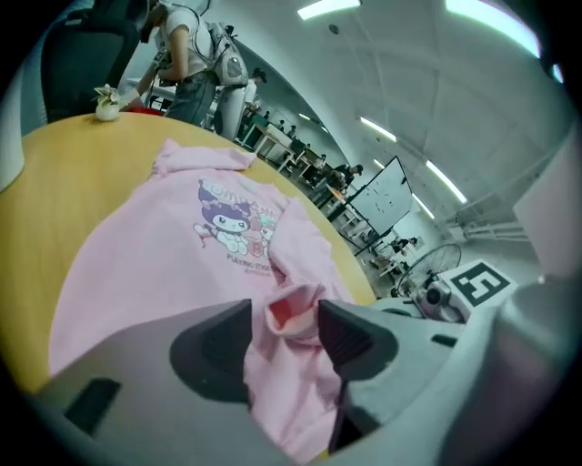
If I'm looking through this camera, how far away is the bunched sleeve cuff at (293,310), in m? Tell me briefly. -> That's 0.15 meters.
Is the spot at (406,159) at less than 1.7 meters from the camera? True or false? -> false
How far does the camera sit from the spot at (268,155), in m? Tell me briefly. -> Somewhere near 3.84 meters.
